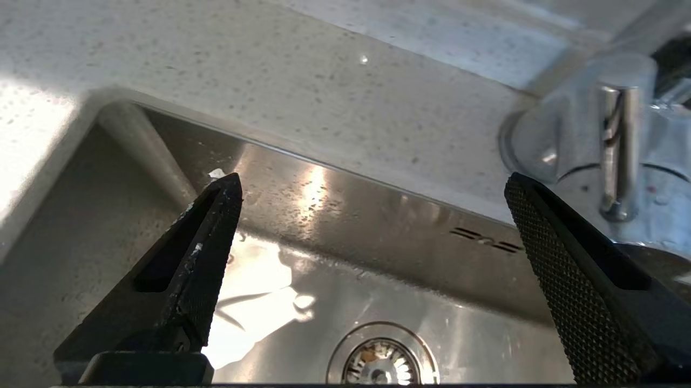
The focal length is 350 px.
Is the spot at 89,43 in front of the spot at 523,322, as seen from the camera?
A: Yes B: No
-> A
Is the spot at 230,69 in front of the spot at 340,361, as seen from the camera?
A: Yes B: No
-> A
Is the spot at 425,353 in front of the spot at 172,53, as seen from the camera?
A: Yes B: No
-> B
